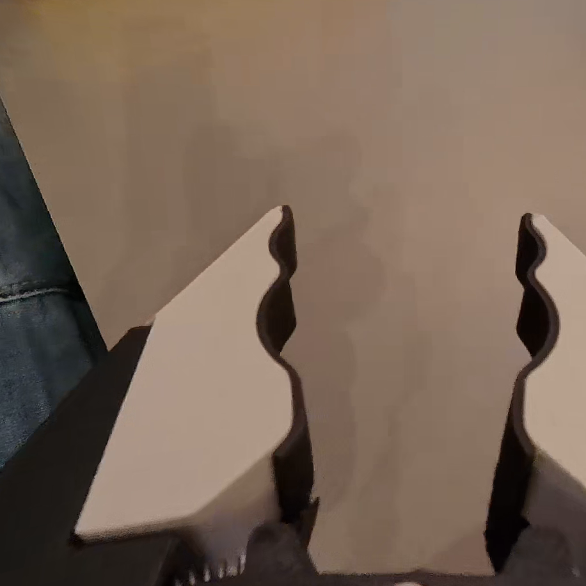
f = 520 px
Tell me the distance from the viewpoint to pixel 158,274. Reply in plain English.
About 28.9cm.
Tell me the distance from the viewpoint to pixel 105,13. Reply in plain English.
About 37.1cm.
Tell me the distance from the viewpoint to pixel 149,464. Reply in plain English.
About 7.5cm.
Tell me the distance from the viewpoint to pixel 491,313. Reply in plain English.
About 24.3cm.
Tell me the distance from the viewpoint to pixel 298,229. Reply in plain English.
About 28.3cm.
